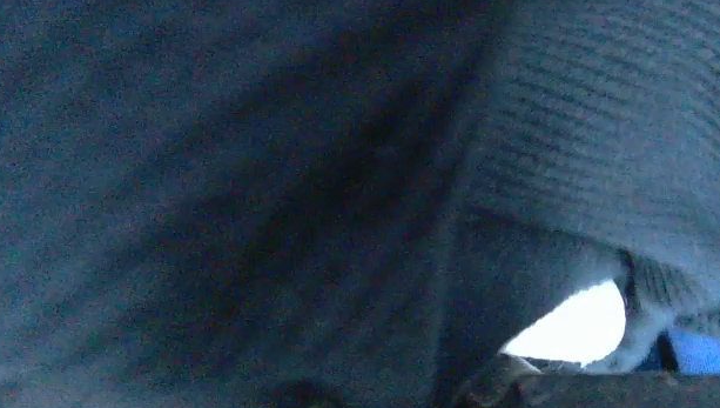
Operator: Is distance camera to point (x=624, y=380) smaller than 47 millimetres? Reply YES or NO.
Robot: YES
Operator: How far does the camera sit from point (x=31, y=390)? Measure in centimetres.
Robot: That's 3.6 centimetres.
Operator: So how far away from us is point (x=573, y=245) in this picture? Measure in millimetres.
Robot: 80 millimetres.
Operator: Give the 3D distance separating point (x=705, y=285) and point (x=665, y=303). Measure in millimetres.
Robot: Estimated: 9 millimetres.
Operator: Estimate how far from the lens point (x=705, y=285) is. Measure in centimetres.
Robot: The camera is 9.1 centimetres from point (x=705, y=285).
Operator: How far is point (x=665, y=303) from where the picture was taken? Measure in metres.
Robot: That's 0.097 metres.
